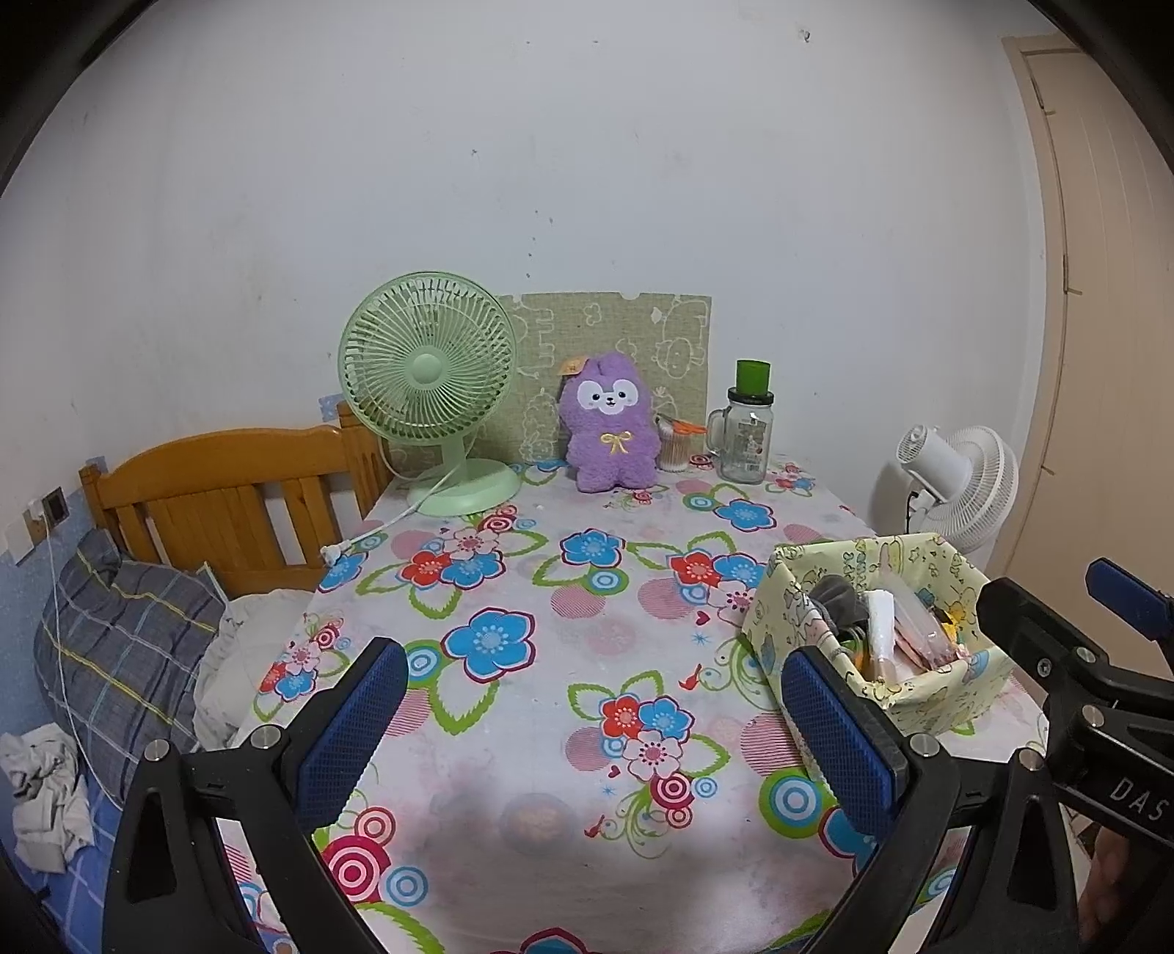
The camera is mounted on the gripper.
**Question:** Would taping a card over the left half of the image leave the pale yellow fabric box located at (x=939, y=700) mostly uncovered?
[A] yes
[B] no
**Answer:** A

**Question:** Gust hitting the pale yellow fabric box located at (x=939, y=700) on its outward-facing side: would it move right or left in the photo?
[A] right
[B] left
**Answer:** B

